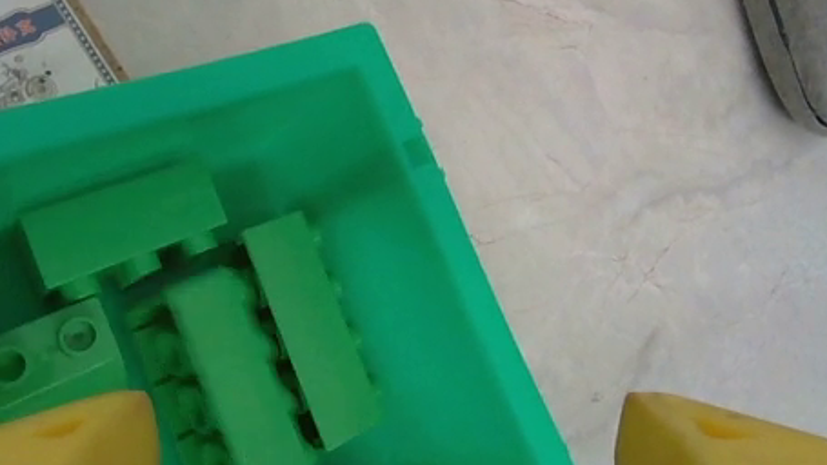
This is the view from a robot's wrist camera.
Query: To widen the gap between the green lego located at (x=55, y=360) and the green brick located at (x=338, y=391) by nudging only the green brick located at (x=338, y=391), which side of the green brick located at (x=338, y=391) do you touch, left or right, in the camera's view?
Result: Left.
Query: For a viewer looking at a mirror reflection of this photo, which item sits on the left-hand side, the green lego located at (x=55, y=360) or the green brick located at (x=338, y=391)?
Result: The green brick.
